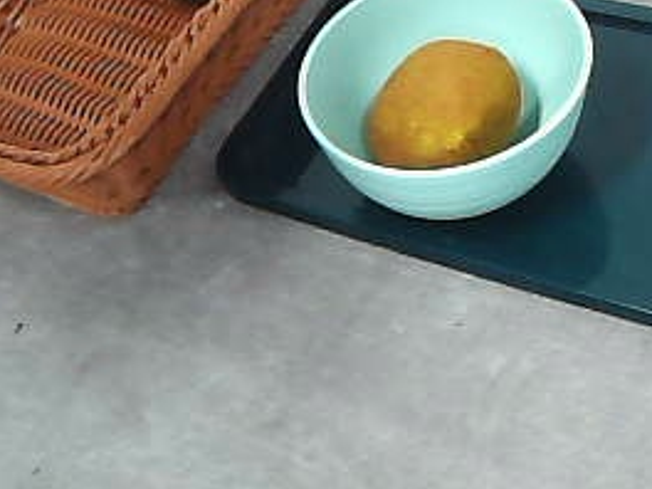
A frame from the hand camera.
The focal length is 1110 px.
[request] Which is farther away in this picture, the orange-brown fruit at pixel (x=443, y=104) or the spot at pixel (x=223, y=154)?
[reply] The spot at pixel (x=223, y=154) is further away.
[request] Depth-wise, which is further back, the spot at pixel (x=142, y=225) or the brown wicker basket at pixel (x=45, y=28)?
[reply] The farther one is the brown wicker basket at pixel (x=45, y=28).
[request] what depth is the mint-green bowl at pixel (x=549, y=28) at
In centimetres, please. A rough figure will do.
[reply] Estimated at 47 cm.
